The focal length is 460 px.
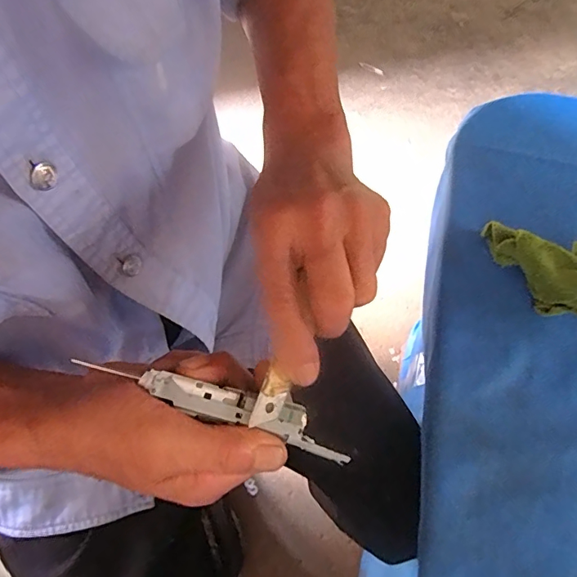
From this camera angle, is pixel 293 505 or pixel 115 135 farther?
pixel 293 505

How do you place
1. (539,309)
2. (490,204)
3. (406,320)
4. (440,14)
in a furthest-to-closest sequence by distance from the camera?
(440,14) > (406,320) > (490,204) > (539,309)

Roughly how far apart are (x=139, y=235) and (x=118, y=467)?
0.15 m

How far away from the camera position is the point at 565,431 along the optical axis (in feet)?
1.04

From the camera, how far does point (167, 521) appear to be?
1.442 feet

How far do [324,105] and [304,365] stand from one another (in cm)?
17.6

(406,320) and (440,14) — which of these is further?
(440,14)

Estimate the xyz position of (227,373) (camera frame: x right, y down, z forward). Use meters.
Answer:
(-0.033, 0.046, 0.261)

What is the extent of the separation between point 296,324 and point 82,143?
0.497 feet

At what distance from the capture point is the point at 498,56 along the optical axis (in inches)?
51.97

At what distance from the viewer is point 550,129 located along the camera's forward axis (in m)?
0.42

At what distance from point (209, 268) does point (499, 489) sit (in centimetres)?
25.6

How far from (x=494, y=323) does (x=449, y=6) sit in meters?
1.51

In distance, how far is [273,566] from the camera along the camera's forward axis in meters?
0.84

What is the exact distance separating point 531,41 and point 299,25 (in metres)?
1.42

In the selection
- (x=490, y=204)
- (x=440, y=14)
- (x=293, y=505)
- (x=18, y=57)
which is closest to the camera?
(x=18, y=57)

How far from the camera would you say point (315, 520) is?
84.8cm

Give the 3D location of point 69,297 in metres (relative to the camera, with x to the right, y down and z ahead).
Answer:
(-0.127, 0.005, 0.274)

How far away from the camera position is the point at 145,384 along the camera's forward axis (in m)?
0.24

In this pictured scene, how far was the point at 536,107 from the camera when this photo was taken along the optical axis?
431 mm

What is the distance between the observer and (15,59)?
0.647 ft

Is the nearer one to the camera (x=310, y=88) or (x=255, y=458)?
(x=255, y=458)

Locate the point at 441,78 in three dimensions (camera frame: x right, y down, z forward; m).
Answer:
(0.461, -0.631, 1.320)
